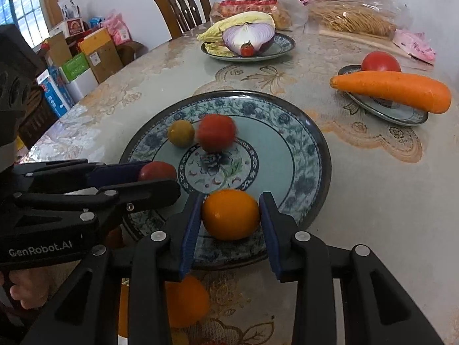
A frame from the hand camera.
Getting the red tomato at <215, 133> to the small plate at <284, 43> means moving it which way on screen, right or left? right
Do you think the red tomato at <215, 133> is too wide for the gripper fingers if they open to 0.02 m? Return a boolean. true
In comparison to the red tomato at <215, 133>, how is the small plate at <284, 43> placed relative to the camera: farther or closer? farther
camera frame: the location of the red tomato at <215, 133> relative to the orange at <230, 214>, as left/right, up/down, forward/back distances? 0.012 m to the left; 0.047 m up; 0.055 m forward
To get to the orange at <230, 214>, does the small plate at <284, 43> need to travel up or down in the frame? down
